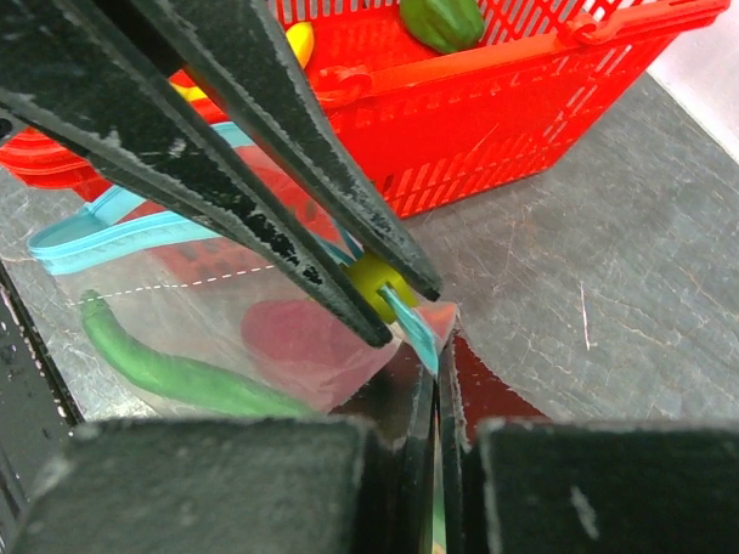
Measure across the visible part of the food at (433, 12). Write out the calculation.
Real size ≈ 8.5 cm
Endpoints: (401, 12), (480, 12)
Size in pixels = 480 - 401 = 79 px
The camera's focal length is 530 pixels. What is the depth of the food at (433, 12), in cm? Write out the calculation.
Depth = focal length · real size / size in pixels = 530 · 8.5 / 79 = 57.0 cm
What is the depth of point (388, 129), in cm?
31.9
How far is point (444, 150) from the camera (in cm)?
38.5
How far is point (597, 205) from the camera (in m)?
0.560
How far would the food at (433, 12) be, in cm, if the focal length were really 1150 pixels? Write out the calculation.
Depth = focal length · real size / size in pixels = 1150 · 8.5 / 79 = 123.7 cm
